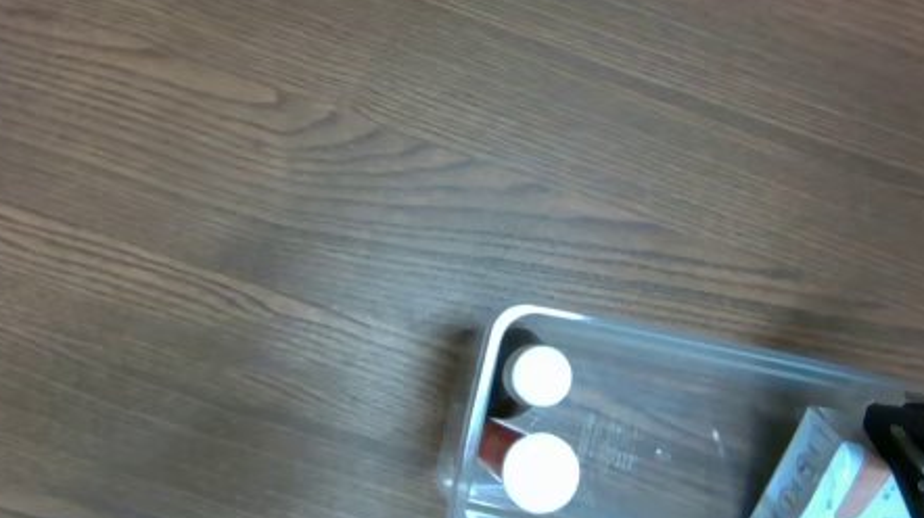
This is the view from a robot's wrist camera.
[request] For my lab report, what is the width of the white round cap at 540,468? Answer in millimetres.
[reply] Maybe 34 mm.
